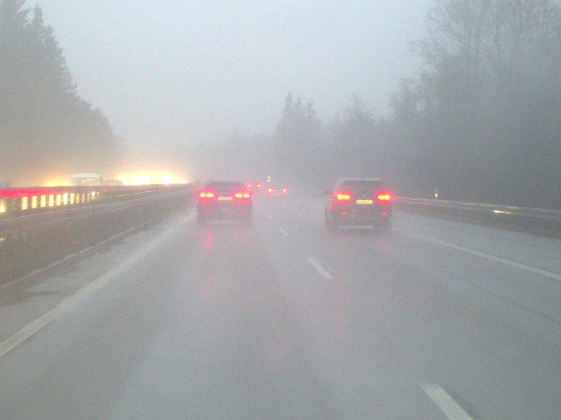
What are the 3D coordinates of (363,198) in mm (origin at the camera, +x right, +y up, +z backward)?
(2462, 329, -41923)

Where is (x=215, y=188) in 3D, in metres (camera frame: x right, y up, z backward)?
(-2.11, 0.69, -46.05)

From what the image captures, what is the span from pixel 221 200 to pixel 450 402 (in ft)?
119

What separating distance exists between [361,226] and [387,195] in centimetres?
120

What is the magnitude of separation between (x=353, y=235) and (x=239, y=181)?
5700 millimetres

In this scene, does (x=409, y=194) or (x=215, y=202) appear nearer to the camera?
(x=409, y=194)

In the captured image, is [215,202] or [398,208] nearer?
[398,208]

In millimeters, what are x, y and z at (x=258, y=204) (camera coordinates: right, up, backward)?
(-723, 162, -46029)

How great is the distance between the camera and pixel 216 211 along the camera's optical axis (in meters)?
46.0

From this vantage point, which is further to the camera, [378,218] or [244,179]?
[244,179]

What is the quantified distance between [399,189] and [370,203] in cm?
95

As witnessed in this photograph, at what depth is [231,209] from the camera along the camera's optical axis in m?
46.1

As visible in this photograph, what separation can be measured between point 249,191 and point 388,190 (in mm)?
6000

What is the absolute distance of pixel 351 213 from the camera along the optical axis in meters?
42.0

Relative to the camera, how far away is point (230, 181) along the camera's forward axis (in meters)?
46.1

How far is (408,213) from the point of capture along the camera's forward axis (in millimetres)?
41966

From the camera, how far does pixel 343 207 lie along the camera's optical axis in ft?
138

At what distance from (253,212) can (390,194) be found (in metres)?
5.86

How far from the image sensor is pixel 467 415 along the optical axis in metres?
9.46

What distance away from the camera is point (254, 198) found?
46.0 m

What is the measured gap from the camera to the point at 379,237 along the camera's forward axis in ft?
137
